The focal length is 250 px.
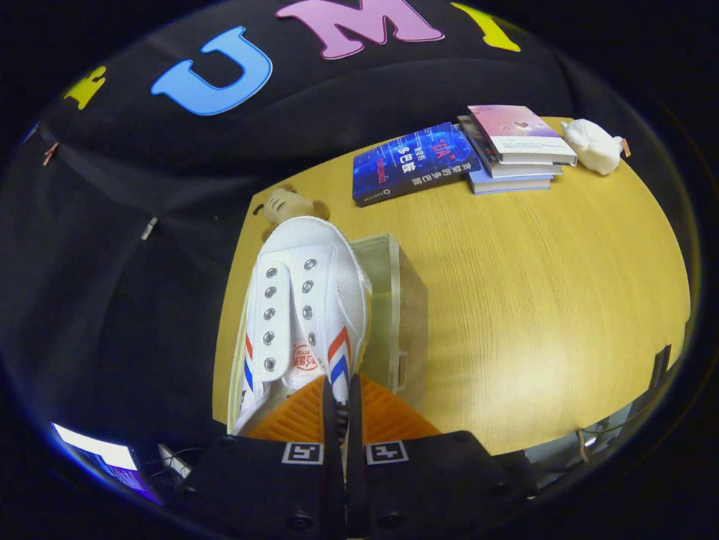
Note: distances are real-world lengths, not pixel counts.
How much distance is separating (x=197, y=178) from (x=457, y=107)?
928 mm

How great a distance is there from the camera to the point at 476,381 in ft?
0.89

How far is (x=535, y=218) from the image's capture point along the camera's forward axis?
344mm

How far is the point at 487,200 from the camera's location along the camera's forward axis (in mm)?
401

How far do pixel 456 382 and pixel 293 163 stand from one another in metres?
0.82

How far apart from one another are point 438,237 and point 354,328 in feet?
1.05

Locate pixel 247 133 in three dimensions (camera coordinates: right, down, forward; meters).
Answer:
(-0.333, -0.488, 0.586)

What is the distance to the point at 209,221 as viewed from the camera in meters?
0.87

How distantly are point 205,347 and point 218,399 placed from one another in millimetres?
429

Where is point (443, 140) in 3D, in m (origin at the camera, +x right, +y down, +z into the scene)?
(0.178, -0.311, 0.427)

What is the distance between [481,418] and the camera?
0.779ft

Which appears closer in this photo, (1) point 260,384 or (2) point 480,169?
(1) point 260,384

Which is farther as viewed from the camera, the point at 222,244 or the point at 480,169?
the point at 222,244

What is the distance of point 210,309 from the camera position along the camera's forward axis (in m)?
0.85

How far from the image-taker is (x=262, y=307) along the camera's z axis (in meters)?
0.15

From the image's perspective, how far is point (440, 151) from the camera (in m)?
0.42

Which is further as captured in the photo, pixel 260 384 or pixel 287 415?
pixel 260 384
